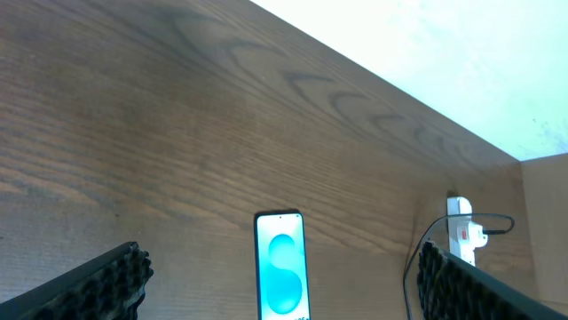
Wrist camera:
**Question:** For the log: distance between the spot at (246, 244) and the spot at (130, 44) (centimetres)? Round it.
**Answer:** About 28 cm.

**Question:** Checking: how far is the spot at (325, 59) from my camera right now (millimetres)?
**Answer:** About 520 mm.

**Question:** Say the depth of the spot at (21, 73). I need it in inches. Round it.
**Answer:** About 11 in.

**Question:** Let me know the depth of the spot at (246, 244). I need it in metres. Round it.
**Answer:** About 0.37 m.

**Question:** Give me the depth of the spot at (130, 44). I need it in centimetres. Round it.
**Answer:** About 34 cm.

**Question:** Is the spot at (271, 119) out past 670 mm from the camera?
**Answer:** No.

